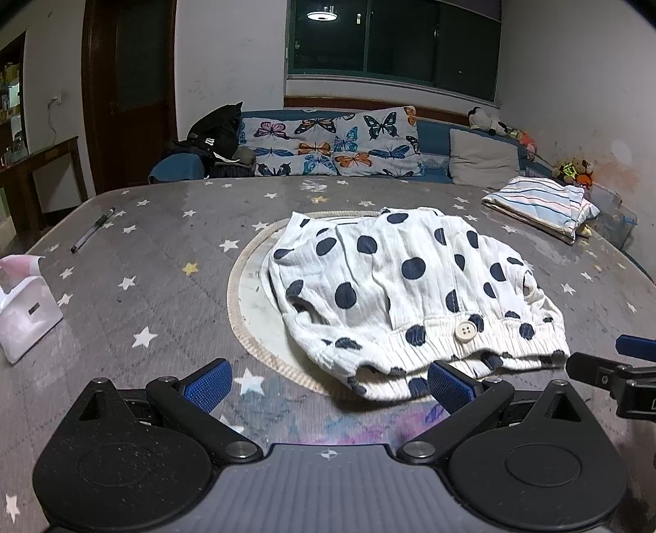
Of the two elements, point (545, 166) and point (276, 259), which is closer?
point (276, 259)

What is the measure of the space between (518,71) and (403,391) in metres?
3.186

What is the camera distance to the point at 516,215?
48.7cm

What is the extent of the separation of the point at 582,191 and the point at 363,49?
98.99 inches

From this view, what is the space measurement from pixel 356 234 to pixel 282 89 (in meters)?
1.988

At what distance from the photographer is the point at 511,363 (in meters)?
0.211

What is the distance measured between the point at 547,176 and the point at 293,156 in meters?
1.794

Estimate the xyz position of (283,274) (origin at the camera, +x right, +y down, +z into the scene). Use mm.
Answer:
(-42, -13, 279)

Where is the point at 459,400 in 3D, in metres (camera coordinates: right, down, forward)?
(0.050, 0.043, 0.104)

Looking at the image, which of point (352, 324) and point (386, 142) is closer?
point (352, 324)

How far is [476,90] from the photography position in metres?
2.323

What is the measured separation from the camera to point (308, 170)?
1641 mm

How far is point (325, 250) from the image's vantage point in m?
0.274

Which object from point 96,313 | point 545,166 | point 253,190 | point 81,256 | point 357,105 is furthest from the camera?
point 357,105

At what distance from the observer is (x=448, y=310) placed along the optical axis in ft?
0.791

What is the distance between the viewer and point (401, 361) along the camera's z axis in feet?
0.673

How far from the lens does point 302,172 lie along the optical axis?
1.626m

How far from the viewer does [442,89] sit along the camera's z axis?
7.303 feet

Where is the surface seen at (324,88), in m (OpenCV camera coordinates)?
(-0.048, -1.655, 2.140)

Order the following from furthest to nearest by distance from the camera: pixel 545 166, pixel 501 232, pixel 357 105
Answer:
1. pixel 357 105
2. pixel 545 166
3. pixel 501 232

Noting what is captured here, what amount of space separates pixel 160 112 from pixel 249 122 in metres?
0.807

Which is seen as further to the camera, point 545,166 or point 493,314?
point 545,166

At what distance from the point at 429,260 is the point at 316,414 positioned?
0.158 meters
